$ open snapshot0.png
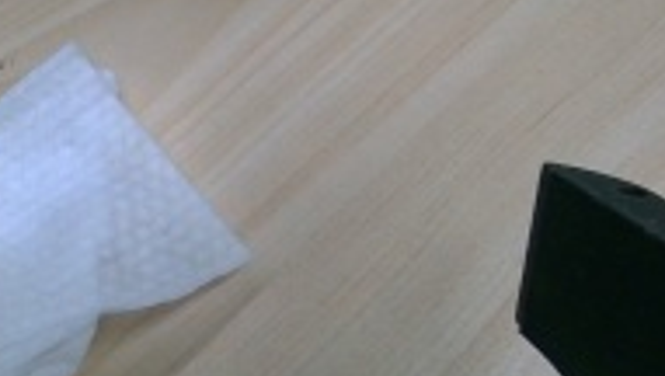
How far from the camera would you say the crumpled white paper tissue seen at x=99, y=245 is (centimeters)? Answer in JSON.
{"result_cm": 14.2}
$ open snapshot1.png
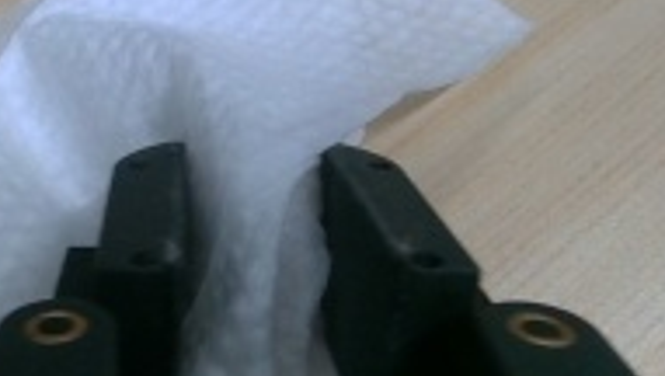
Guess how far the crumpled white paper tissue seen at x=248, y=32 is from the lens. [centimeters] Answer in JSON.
{"result_cm": 10.8}
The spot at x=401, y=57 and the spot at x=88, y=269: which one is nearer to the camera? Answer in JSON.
{"result": "spot at x=88, y=269"}
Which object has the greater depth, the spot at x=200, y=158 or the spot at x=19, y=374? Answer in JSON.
{"result": "spot at x=200, y=158"}
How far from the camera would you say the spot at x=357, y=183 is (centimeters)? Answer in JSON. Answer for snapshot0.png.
{"result_cm": 17.0}
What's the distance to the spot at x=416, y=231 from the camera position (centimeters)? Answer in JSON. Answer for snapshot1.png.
{"result_cm": 8.1}
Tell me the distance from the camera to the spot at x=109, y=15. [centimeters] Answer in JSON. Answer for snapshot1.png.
{"result_cm": 10.4}
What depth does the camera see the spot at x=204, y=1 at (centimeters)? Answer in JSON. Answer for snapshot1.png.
{"result_cm": 10.9}
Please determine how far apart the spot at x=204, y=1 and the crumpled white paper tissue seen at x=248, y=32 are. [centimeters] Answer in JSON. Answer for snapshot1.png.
{"result_cm": 0.9}
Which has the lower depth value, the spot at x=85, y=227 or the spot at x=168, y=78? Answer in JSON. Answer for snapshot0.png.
{"result": "spot at x=85, y=227"}
